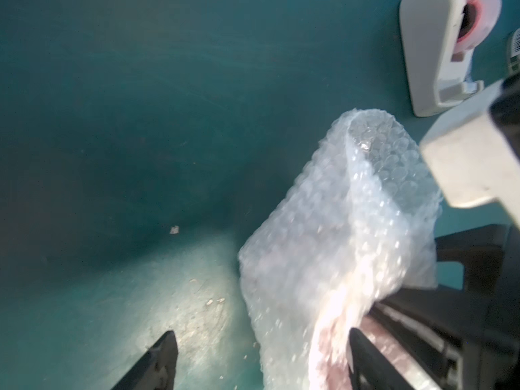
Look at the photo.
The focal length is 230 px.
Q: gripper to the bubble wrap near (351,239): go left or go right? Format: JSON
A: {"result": "right"}
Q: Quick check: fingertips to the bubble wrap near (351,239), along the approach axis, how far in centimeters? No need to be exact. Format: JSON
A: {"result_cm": 3}
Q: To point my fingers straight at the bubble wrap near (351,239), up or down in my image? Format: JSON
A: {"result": "up"}
